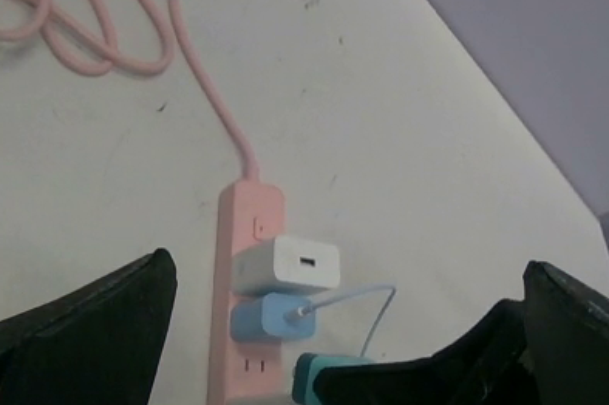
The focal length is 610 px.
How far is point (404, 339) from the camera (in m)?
0.560
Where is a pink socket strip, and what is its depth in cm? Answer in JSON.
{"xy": [244, 370], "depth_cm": 41.5}
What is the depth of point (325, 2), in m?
0.618
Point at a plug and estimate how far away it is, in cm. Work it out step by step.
Pixel: (272, 319)
Edges: (231, 317), (314, 317)
Apparent span = 314 - 231 = 83 px
Actual span ~ 5.6 cm
Distance = focal length * actual span / apparent span = 610 * 5.6 / 83 = 41.2 cm
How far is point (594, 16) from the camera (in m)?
0.677
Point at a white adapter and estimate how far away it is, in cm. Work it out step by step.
Pixel: (286, 265)
Edges: (233, 267), (340, 263)
Apparent span = sqrt((340 - 233)**2 + (267 - 263)**2) = 107 px
Actual span ~ 7.4 cm
Distance = focal length * actual span / apparent span = 610 * 7.4 / 107 = 42.2 cm
